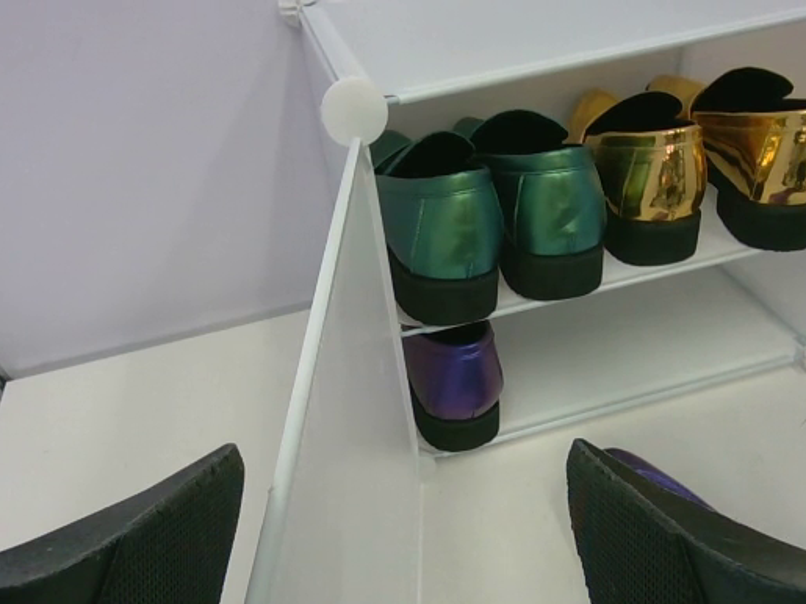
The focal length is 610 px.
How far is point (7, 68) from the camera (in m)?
0.539
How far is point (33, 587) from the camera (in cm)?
6.8
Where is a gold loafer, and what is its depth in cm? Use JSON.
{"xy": [775, 147], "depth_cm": 44.2}
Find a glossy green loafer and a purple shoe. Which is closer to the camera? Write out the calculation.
Glossy green loafer: pixel (440, 212), depth ~ 40.9 cm
Purple shoe: pixel (454, 368), depth ~ 49.5 cm
Comparison: 40.9 < 49.5
Closer: glossy green loafer
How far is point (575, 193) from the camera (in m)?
0.422
